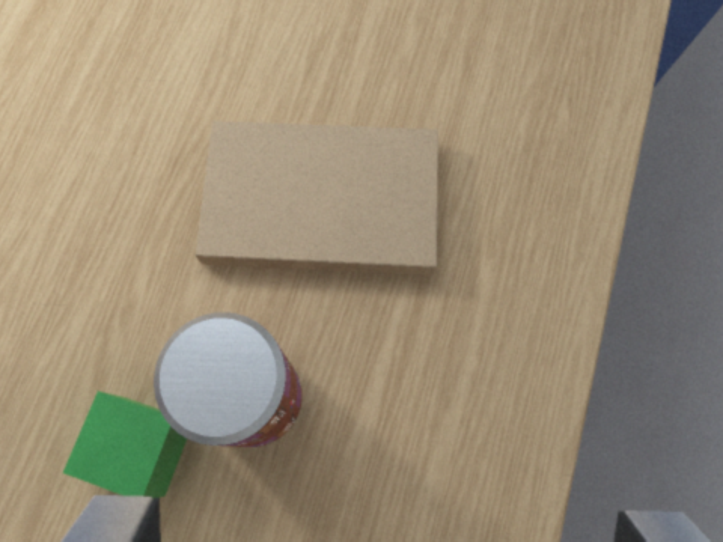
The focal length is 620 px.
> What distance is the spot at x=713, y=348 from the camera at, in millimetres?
768 millimetres
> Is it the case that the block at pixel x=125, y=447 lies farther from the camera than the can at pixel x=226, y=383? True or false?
true
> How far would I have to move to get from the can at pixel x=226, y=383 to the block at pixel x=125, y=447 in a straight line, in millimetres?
106 millimetres
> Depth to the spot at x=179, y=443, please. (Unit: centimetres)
39.9 centimetres
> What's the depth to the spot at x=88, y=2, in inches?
20.0 inches
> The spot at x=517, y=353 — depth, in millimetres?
434 millimetres
